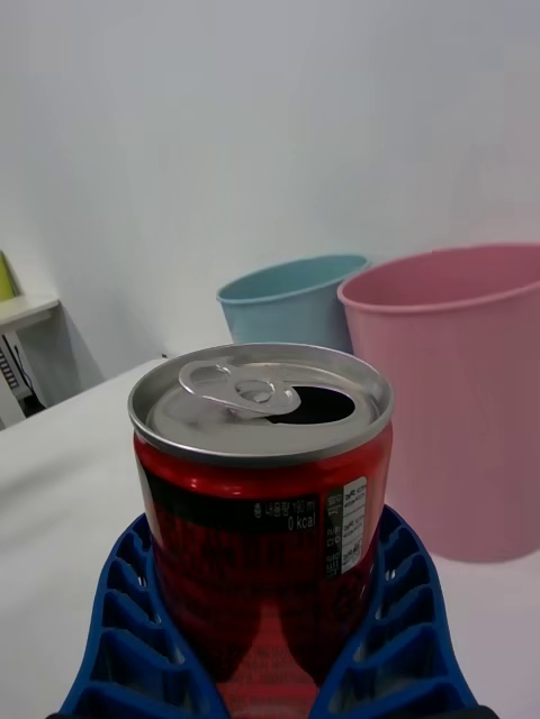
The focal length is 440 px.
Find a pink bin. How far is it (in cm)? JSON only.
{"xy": [461, 353], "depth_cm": 28.0}
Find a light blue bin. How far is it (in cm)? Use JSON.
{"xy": [298, 300], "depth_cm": 38.8}
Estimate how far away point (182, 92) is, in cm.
61.7
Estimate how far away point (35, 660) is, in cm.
36.6
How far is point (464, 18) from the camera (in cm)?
33.7
